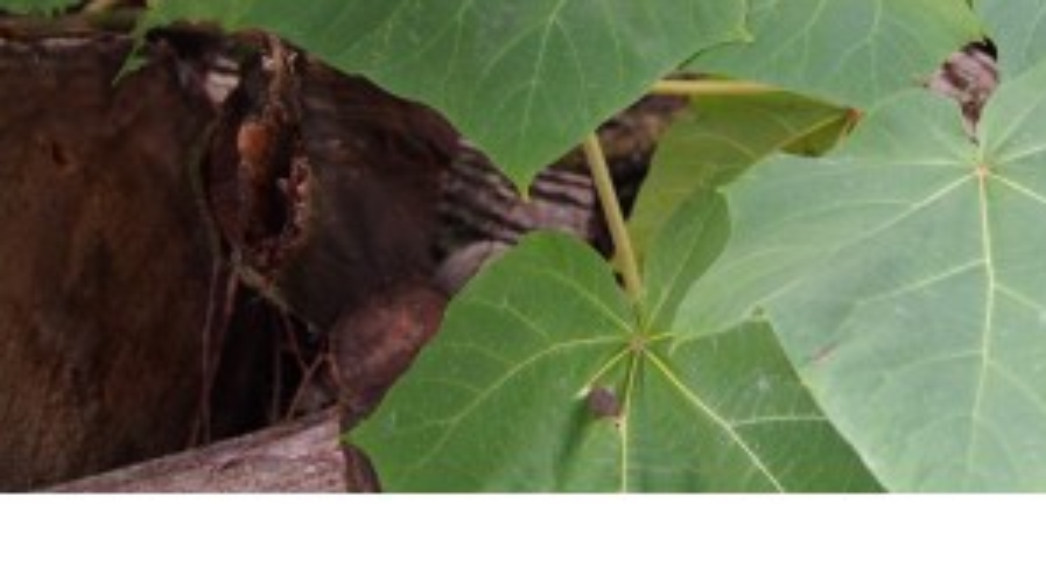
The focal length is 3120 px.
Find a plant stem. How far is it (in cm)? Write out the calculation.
Pixel: (613, 218)
Opposite edges: (589, 138), (638, 302)
Size in the image = sqrt((638 - 589)**2 + (302 - 138)**2) = 171 px
True size ~ 6.7 cm
Distance = focal length * true size / size in the image = 3120 * 6.7 / 171 = 122.2 cm
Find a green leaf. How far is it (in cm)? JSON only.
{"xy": [1030, 267], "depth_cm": 102.8}
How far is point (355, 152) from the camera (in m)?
1.395
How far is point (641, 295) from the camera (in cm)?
119.4
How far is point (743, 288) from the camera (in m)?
1.033
